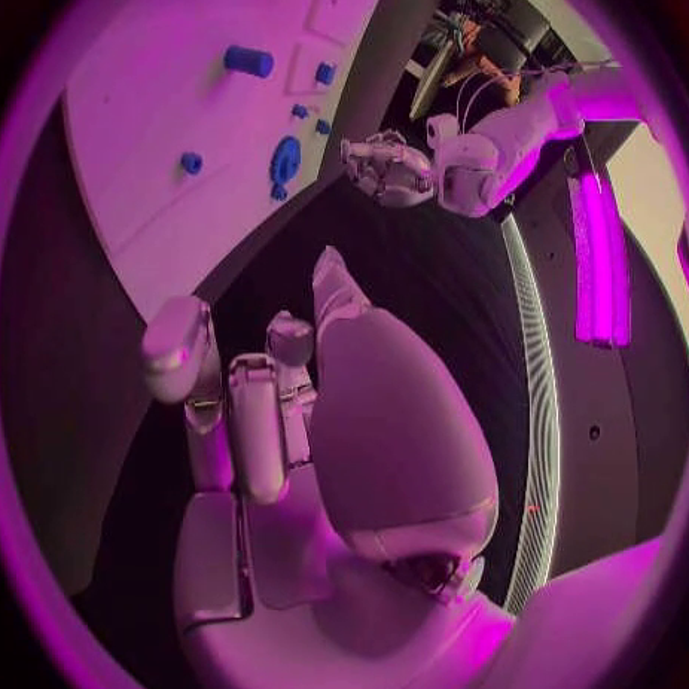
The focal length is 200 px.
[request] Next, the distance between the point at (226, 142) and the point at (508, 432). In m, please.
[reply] Somewhere around 1.450 metres.
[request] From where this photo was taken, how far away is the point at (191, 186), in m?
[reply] Close to 0.127 metres.
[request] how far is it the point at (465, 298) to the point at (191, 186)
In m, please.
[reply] approx 1.352 metres
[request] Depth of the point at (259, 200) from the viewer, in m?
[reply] Its depth is about 0.253 metres.
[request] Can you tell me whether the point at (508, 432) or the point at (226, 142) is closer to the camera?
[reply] That would be the point at (226, 142).
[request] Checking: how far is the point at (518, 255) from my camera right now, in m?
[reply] Approximately 1.827 metres.
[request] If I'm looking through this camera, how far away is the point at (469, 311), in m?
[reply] Somewhere near 1.100 metres.
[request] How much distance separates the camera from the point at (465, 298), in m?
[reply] That's 1.129 metres.
